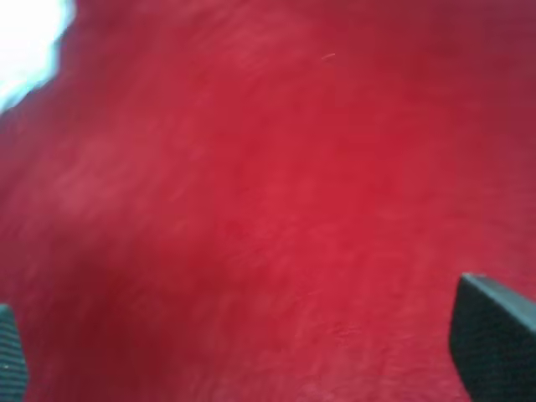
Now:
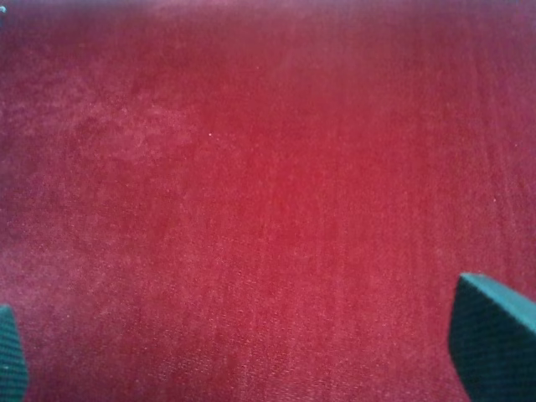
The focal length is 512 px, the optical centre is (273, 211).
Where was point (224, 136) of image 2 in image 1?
[347, 58]
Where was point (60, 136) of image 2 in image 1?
[177, 19]
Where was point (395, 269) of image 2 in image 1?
[501, 252]
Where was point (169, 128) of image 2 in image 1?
[290, 35]
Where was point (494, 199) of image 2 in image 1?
out of view
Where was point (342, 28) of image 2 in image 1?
out of view
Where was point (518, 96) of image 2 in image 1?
out of view
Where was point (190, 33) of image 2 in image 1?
out of view
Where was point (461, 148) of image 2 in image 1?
out of view
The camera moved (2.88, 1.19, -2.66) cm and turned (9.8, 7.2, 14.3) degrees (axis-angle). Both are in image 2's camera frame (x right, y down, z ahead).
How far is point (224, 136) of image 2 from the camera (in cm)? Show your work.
In image 1: (347, 58)
Lens distortion: small
Without the rotation = (347, 58) rotated by (-9.8, -7.2, -14.3) degrees = (253, 144)
Disparity in x = 253 - 224 = 29 px
Pixels from centre = 253 - 273 = -20 px
Depth = (focal length * move right - pixels from centre * move ahead) / disparity = (512 * 2.88 - (-20) * (-2.66)) / 29 = (1474.56 - 53.2) / 29 = 1421.36 / 29 = 49.0 cm
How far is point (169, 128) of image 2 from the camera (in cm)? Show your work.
In image 1: (290, 35)
Lens distortion: small
Without the rotation = (290, 35) rotated by (-9.8, -7.2, -14.3) degrees = (195, 136)
Disparity in x = 195 - 169 = 26 px
Pixels from centre = 195 - 273 = -78 px
Depth = (focal length * move right - pixels from centre * move ahead) / disparity = (512 * 2.88 - (-78) * (-2.66)) / 26 = (1474.56 - 207.48) / 26 = 1267.08 / 26 = 48.7 cm
